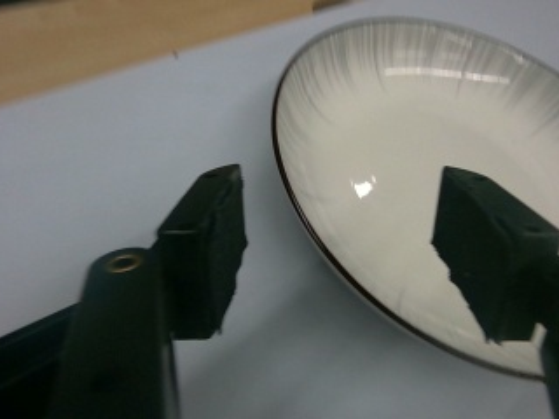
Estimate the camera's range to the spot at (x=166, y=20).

245 mm

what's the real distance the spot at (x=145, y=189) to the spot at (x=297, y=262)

68 mm

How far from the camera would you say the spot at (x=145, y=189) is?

158 mm

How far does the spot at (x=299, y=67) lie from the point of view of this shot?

163 mm

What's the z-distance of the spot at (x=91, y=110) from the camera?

177 mm

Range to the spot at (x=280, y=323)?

135 mm

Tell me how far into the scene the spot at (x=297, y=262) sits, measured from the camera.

149 mm

